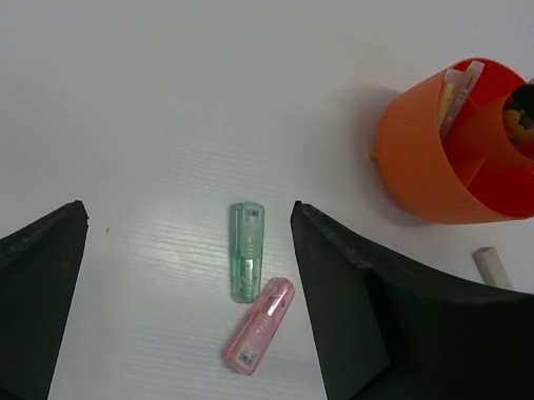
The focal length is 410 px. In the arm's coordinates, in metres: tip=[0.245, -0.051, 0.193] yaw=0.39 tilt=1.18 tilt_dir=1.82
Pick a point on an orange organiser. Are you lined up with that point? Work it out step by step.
Orange organiser: at (470, 178)
Where the gripper would land if lowered straight down: (119, 250)
Gap right in the image ≈ 0.270 m
Gap up in the image ≈ 0.054 m
Image right, in the arm's axes = (cos(yaw), sin(yaw)) = (cos(0.39), sin(0.39)) = (0.925, 0.380)
Image up, in the arm's axes = (-sin(yaw), cos(yaw)) = (-0.380, 0.925)
Move = gap right * image right + gap up * image up = 0.270 * (0.925, 0.380) + 0.054 * (-0.380, 0.925) = (0.229, 0.153) m
Target = tip + move = (0.245, -0.051) + (0.229, 0.153) = (0.474, 0.102) m
Distance to move = sqrt(0.229^2 + 0.153^2) = 0.275 m
Lined up (within 0.02 m)? 0.275 >= 0.02, so no
